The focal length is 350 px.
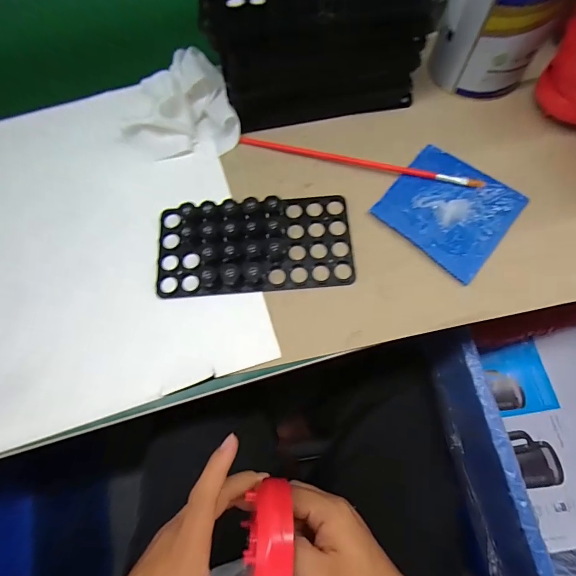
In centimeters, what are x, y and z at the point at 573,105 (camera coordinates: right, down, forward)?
(28.7, -18.4, 35.4)

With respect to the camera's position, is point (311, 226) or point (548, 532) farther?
point (548, 532)

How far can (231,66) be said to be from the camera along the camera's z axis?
1.146ft

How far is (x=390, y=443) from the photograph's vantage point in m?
0.50

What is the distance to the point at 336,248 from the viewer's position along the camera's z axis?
354 millimetres

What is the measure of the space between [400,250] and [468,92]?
0.713 feet

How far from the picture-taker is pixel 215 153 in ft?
1.32

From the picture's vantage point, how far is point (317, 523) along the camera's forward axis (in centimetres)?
28.6

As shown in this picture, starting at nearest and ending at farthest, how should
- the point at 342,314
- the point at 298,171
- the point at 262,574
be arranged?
the point at 262,574, the point at 342,314, the point at 298,171

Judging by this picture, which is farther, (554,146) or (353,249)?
(554,146)

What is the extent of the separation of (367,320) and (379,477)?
0.27 m

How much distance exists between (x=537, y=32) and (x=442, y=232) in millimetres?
220

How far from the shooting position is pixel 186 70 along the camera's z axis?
0.39 meters

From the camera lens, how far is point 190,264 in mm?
353

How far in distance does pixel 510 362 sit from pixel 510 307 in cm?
50.5

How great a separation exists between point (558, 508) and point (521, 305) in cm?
56.0

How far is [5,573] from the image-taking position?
0.60 meters

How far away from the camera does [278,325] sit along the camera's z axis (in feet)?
1.09

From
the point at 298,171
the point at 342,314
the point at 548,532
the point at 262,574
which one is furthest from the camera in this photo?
the point at 548,532

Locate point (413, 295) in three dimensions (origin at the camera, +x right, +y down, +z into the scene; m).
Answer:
(0.121, 0.007, 0.339)

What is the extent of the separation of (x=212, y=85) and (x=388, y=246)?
0.883 ft

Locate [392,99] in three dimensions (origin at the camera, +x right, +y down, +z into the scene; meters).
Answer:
(0.121, -0.220, 0.409)

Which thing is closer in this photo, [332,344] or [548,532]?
[332,344]
